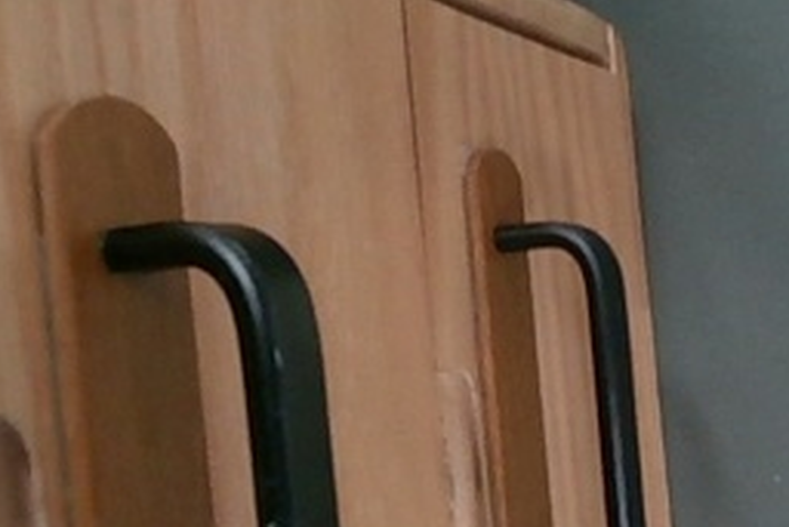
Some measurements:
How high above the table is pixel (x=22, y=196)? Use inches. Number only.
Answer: 11.7
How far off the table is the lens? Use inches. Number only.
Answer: 16.8
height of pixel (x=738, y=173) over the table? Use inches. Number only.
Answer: 0.0
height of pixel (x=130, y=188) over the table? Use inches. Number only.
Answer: 10.8
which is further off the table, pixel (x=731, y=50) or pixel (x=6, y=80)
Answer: pixel (x=6, y=80)
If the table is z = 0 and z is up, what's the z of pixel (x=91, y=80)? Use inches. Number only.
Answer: 10.9
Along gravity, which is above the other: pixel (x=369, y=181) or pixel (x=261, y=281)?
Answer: pixel (x=261, y=281)
